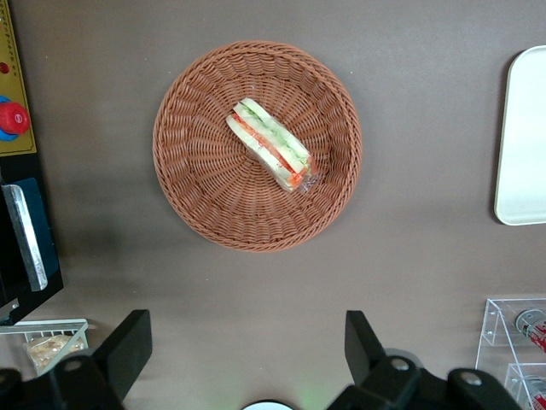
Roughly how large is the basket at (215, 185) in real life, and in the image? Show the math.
Real size ≈ 29.2 cm
Opposite edges: (257, 41), (257, 251)
Size in pixels = 251 - 41 = 210 px
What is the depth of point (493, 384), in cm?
9.4
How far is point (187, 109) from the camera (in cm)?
47.8
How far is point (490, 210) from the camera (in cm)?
53.9
